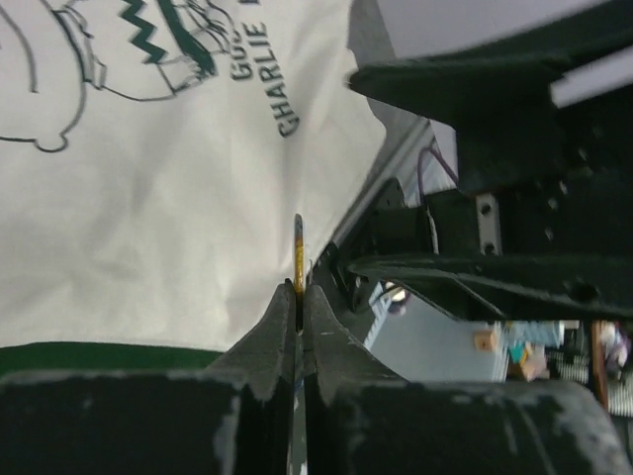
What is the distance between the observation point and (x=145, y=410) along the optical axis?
31 millimetres

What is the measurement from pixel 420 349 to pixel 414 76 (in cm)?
47.9

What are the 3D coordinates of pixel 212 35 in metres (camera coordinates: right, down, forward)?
(-0.077, -0.149, 0.313)

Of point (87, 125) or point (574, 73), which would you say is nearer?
point (574, 73)

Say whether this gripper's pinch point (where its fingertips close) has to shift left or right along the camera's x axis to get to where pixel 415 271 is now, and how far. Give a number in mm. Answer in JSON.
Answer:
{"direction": "right", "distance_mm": 43}

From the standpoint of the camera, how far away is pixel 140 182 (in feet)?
0.847

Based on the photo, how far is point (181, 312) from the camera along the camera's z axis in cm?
26.5

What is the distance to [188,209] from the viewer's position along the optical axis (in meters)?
0.279

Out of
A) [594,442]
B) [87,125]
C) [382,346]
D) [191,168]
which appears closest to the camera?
[594,442]

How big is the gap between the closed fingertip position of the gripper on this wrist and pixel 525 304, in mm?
98

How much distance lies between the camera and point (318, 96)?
410mm

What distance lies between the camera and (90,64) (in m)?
0.250

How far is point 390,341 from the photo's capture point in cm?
51.8

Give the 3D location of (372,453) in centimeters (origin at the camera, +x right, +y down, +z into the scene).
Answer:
(0.4, 1.5, 3.0)

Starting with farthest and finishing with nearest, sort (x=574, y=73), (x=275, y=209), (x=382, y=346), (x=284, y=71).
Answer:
(x=382, y=346) → (x=284, y=71) → (x=275, y=209) → (x=574, y=73)

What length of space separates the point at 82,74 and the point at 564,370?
168.94 inches

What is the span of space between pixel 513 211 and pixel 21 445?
22.1 cm

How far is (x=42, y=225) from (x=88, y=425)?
8.64 inches

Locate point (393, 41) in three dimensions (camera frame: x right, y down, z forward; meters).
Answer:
(0.115, -0.296, 0.644)

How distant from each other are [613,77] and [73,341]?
26.95 inches

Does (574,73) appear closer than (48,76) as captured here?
Yes

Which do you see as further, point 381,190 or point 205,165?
point 381,190

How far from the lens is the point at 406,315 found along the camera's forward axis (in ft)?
1.844

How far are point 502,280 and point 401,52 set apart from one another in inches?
23.75

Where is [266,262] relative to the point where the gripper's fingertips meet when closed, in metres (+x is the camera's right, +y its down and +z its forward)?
(-0.036, 0.002, 0.205)

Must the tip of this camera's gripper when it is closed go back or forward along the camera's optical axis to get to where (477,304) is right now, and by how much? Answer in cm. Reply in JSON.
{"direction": "forward", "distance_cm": 4.5}

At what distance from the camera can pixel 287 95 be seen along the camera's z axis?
1.330 feet
